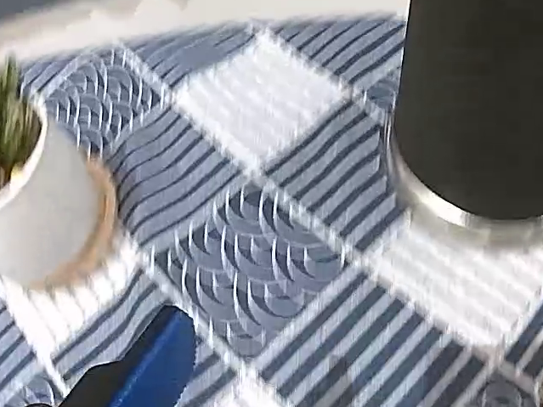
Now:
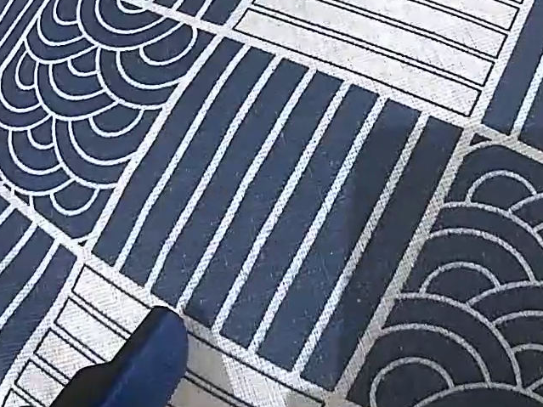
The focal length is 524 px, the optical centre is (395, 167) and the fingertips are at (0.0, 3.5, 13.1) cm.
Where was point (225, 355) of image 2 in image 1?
out of view
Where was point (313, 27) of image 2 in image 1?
[417, 277]
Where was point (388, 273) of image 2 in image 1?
out of view
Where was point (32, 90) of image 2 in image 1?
[219, 246]
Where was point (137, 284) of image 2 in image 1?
[283, 403]
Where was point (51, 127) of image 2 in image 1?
[233, 277]
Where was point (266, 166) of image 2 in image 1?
[376, 357]
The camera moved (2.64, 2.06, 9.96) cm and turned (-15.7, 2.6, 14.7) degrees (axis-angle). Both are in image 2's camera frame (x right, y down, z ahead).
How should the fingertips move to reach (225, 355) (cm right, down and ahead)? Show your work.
In image 1: out of view, so can't triangulate
Depth by eye ≈ 11.2 cm
Right of the camera ≈ -4.0 cm
Down from the camera ≈ 4.4 cm
Offset = (right, down, depth) − fingertips = (-4.0, 4.4, 11.2) − (0.0, 3.5, 13.1) = (-4.0, 0.9, -1.9) cm
Is that point where the fingertips would close? maybe
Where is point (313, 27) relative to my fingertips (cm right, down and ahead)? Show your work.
In image 1: (417, 277)
Lens distortion: too large to triangulate
Depth by eye ≈ 14.3 cm
Right of the camera = (x − centre x) × depth / focal length = (313 − 395) × 14.3 / 524 = -2.2 cm
Down from the camera = (y − centre y) × depth / focal length = (27 − 167) × 14.3 / 524 = -3.8 cm
Offset = (right, down, depth) − fingertips = (-2.2, -3.8, 14.3) − (0.0, 3.5, 13.1) = (-2.2, -7.3, 1.2) cm
Is that point where the fingertips would close? no
